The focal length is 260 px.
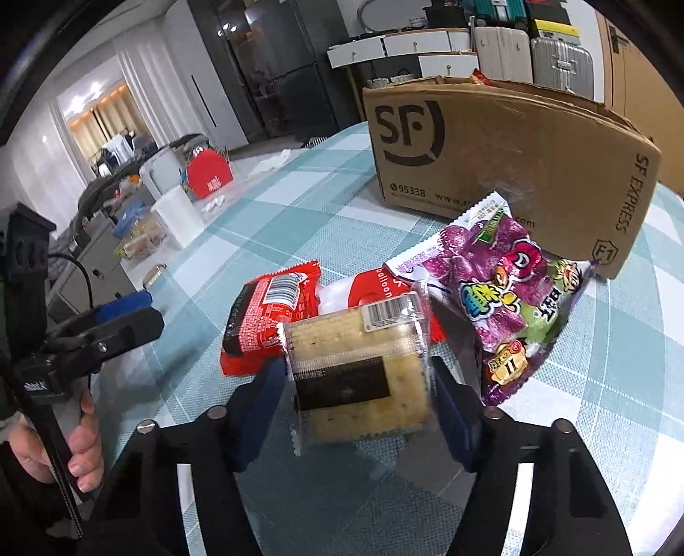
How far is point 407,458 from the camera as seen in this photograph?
11.2 cm

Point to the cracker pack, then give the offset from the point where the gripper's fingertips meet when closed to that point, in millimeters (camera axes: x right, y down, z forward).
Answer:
(359, 367), offset (1, -8, -24)

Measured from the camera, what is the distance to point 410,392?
10.0cm

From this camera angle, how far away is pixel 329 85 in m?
1.65

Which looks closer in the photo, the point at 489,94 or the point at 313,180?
the point at 489,94

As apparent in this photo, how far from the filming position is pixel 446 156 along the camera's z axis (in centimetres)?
15.7

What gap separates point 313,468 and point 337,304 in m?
0.10

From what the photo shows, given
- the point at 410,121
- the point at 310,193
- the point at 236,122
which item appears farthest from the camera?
the point at 236,122

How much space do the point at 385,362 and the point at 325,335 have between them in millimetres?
28

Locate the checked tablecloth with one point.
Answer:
(265, 223)

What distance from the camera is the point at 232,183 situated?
75.8 centimetres

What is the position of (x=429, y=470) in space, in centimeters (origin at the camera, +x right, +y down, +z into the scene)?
(3.8, 8.6, 10.5)

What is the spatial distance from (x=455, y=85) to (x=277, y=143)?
116.08 inches

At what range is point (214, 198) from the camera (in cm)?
70.0

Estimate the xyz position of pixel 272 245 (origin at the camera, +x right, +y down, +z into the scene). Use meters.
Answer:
(-0.082, -0.053, 0.257)

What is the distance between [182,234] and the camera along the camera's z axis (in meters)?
0.54

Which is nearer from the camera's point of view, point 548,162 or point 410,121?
point 548,162

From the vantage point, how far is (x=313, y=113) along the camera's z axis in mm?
1933

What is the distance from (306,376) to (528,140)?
0.17 meters
